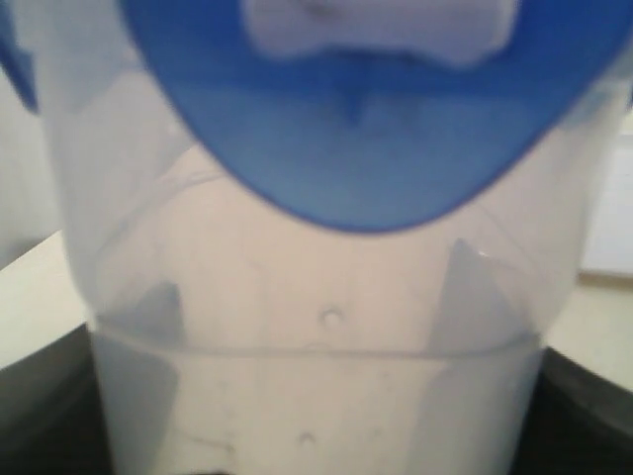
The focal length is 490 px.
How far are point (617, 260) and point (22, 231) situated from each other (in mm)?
426

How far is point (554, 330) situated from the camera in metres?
0.246

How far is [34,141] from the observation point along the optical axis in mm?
399

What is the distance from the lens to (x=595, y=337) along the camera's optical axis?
0.239m

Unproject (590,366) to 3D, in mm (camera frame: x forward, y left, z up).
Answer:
(225, -126, -69)

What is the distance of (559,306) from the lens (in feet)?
0.845

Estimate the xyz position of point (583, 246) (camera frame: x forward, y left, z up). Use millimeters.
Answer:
(290, -158, -19)

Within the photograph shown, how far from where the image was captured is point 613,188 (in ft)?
1.131

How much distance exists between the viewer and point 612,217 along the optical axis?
317 millimetres

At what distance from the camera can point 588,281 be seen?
272mm

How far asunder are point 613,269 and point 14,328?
1.187 feet

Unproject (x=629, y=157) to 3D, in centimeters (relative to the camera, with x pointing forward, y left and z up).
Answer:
(37.8, -24.1, 4.4)

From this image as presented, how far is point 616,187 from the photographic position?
34.6 centimetres

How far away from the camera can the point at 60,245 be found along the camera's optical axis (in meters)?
0.394
